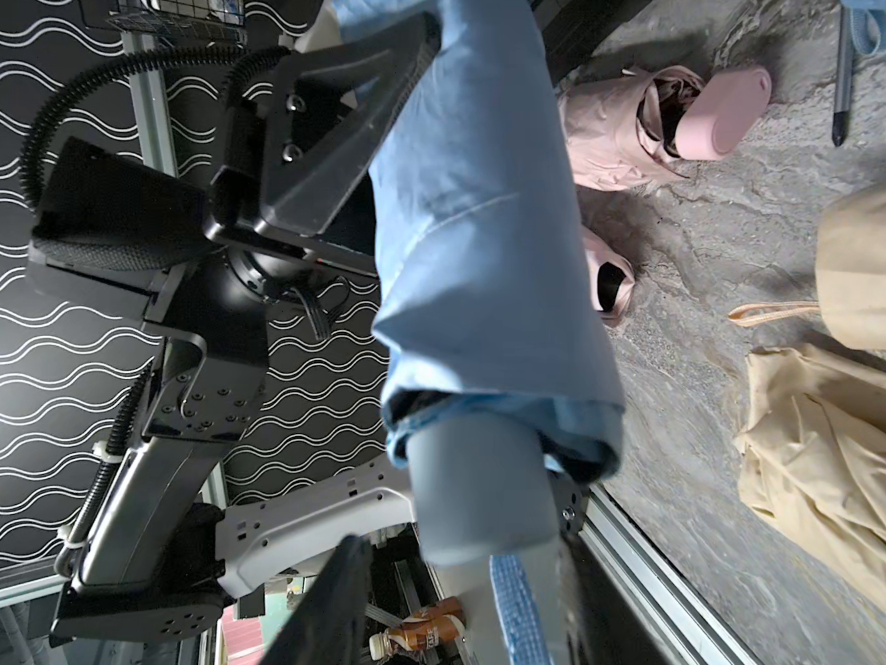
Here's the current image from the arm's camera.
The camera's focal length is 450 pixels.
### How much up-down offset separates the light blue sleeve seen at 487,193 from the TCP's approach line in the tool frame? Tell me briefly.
The light blue sleeve seen at 487,193 is 2.4 inches up.

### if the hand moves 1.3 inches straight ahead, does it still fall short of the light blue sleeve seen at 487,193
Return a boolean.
True

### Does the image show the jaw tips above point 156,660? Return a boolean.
True.

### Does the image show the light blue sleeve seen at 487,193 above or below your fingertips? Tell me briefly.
In the image, the light blue sleeve seen at 487,193 is above the fingertips.

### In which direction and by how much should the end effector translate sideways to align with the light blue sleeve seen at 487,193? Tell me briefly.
0.2 inches to the right, roughly.

